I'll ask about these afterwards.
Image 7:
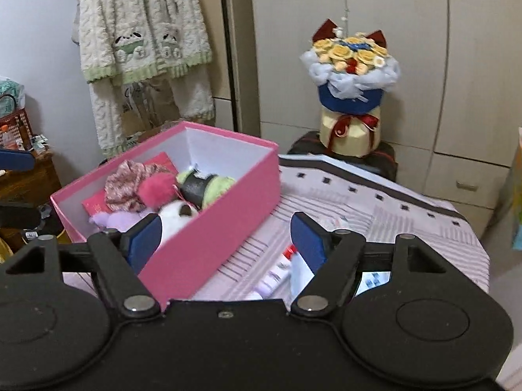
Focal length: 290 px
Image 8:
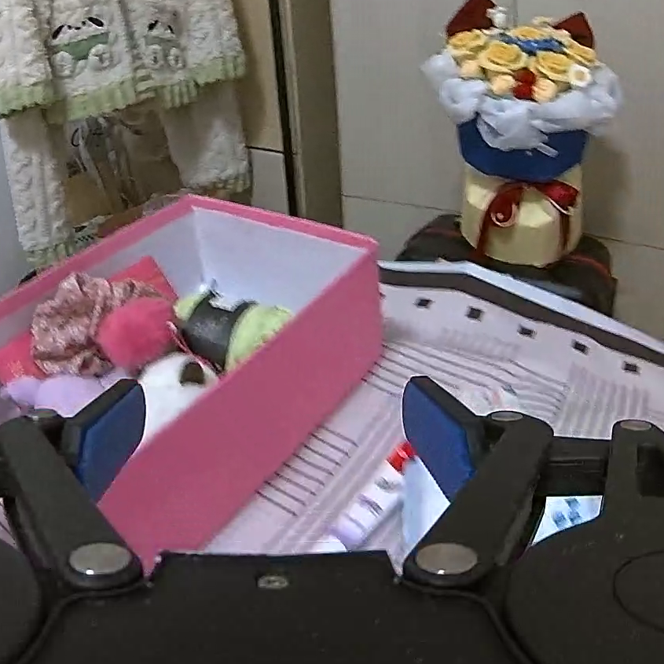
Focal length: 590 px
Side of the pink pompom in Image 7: left.
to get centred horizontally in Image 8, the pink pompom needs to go right.
